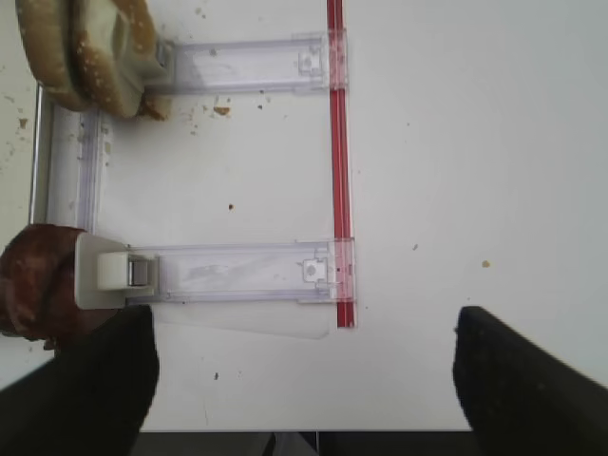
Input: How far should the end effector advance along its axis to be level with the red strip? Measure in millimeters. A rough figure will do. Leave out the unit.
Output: 180
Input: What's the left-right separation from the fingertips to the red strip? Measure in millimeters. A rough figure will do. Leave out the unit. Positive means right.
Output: 25
